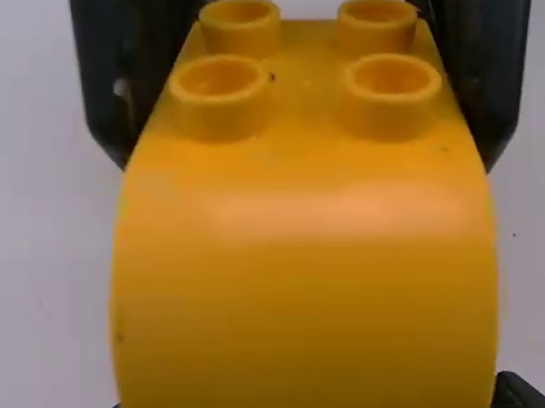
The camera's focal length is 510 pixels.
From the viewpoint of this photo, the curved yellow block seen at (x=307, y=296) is 41 millimetres away.
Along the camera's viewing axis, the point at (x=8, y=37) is 257 millimetres out.
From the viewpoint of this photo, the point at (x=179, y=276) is 43 millimetres away.
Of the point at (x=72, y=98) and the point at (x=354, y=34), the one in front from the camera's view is the point at (x=354, y=34).
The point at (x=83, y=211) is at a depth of 164 millimetres.
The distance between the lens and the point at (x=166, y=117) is 52 millimetres.
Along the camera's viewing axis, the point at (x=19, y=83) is 225 millimetres out.
